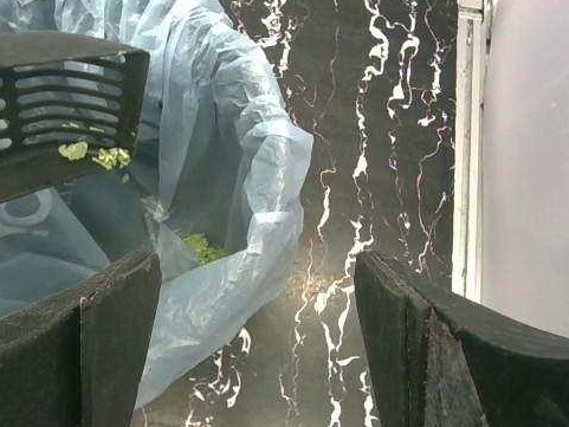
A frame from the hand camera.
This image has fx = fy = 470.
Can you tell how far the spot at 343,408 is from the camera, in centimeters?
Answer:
47.6 centimeters or so.
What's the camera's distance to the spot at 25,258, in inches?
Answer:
Roughly 13.4 inches from the viewpoint.
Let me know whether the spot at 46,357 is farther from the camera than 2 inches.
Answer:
yes
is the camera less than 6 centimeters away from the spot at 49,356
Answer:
no
